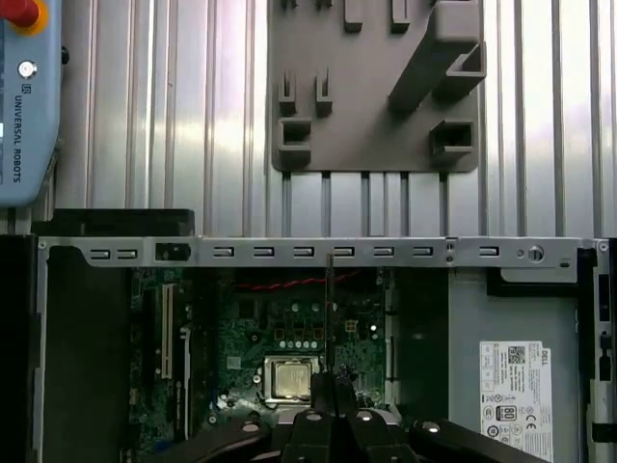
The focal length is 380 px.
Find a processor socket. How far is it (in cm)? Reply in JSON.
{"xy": [287, 373], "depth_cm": 35.9}
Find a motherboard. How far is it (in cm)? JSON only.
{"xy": [241, 352], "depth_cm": 36.5}
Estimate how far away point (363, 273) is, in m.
0.368
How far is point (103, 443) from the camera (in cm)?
30.8
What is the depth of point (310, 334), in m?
0.364
